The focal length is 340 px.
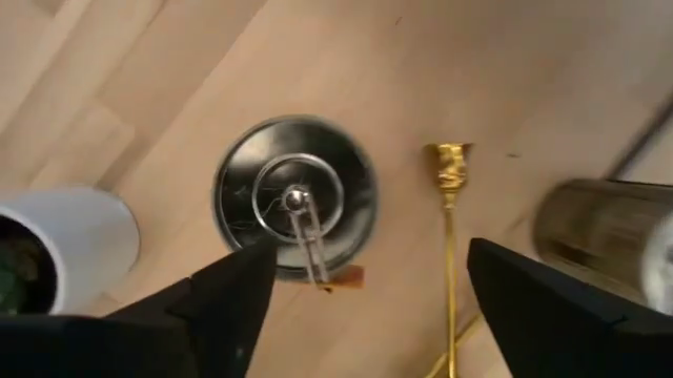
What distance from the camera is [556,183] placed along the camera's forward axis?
0.256 meters

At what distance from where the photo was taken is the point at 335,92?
0.233m

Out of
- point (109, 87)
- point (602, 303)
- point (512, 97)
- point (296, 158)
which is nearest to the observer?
point (602, 303)

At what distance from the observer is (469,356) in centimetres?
27.0

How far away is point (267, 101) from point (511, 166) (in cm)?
18.2

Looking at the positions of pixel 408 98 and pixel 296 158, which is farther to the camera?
pixel 408 98

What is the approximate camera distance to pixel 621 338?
5.5cm

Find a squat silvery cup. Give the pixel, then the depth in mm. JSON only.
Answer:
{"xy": [297, 200], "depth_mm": 153}

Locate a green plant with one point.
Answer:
(13, 286)

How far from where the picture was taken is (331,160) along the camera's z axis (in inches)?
6.01

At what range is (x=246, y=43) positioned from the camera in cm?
22.3

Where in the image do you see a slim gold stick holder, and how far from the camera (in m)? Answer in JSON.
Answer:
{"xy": [448, 242], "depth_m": 0.248}

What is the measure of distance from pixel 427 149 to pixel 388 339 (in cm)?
14.7

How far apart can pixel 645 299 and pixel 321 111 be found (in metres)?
0.214

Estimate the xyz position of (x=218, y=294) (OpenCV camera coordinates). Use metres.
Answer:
(-0.024, 0.020, 0.068)

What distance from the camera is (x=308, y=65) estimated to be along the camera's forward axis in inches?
9.00

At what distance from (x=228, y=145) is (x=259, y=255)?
15.9 centimetres

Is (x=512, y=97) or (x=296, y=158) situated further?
(x=512, y=97)

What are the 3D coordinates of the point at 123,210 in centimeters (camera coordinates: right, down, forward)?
(-14.0, 1.2, 21.9)

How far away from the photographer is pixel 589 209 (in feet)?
0.721
